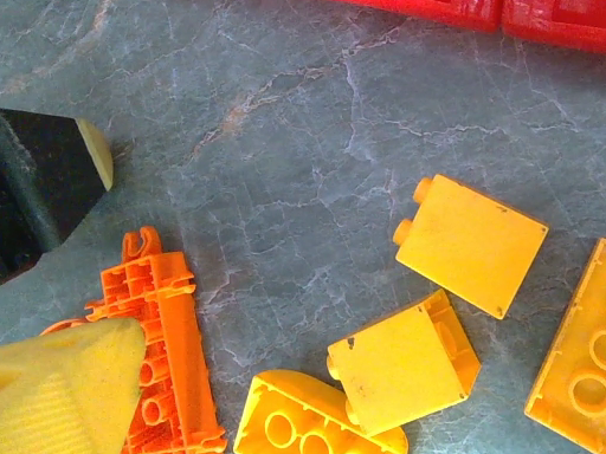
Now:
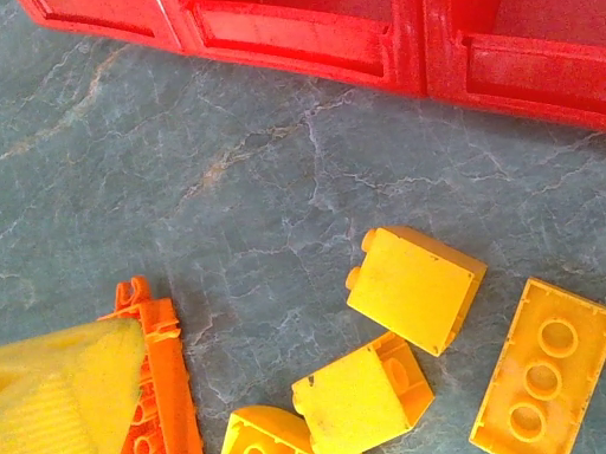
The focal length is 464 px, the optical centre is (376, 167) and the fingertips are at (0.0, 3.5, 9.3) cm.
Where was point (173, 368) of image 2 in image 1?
[187, 327]
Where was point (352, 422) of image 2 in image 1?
[397, 389]
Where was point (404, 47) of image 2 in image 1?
out of view
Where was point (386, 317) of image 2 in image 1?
[442, 274]
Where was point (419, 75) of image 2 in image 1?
[494, 1]
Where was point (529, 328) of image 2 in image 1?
[599, 292]
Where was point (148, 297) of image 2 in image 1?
[159, 249]
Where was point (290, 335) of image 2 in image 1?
[317, 295]
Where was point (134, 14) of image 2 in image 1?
out of view
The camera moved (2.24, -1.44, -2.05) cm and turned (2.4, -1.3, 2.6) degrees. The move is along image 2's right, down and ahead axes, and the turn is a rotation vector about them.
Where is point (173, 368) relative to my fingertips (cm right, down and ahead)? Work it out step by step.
Same point in image 1: (187, 327)
Lens distortion: small
With the camera's turn undone = (187, 327) rotated by (-2.4, 1.3, -2.6) degrees = (204, 356)
Disparity in x = 204 - 173 = 31 px
Pixels from centre = 204 - 376 = -172 px
Depth = (focal length × move right - pixels from centre × move ahead) / disparity = (464 × 2.24 - (-172) × (-2.05)) / 31 = (1039.36 - 352.6) / 31 = 686.76 / 31 = 22.2 cm
Right of the camera = (x - centre x) × depth / focal length = (173 - 376) × 22.2 / 464 = -9.7 cm
Down from the camera = (y - centre y) × depth / focal length = (368 - 167) × 22.2 / 464 = 9.6 cm
From the fingertips = (right, down, depth) - fingertips = (-9.7, 9.6, 22.2) - (0.0, 3.5, 9.3) = (-9.7, 6.1, 12.9) cm
Between the fingers? no
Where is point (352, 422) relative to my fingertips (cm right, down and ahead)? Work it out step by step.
Same point in image 1: (397, 389)
Lens distortion: small
With the camera's turn undone = (397, 389) rotated by (-2.4, 1.3, -2.6) degrees = (419, 412)
Disparity in x = 419 - 352 = 67 px
Pixels from centre = 419 - 376 = 43 px
Depth = (focal length × move right - pixels from centre × move ahead) / disparity = (464 × 2.24 - 43 × (-2.05)) / 67 = (1039.36 - (-88.15)) / 67 = 1127.51 / 67 = 16.8 cm
Right of the camera = (x - centre x) × depth / focal length = (352 - 376) × 16.8 / 464 = -0.9 cm
Down from the camera = (y - centre y) × depth / focal length = (422 - 167) × 16.8 / 464 = 9.2 cm
From the fingertips = (right, down, depth) - fingertips = (-0.9, 9.2, 16.8) - (0.0, 3.5, 9.3) = (-0.9, 5.7, 7.5) cm
Between the fingers? no
